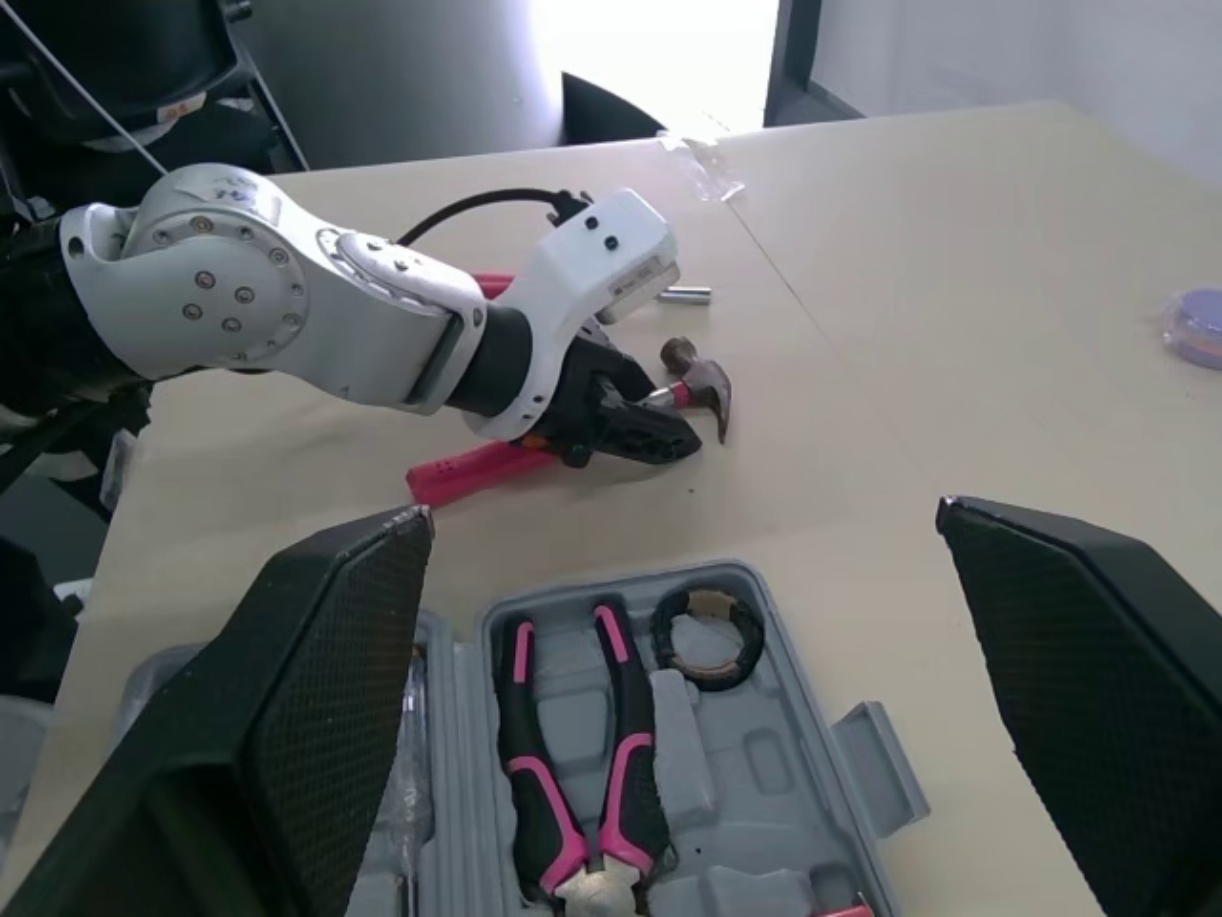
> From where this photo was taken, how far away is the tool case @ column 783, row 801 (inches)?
10 inches
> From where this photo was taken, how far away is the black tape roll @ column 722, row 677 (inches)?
11 inches
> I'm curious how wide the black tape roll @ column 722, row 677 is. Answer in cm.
4 centimeters
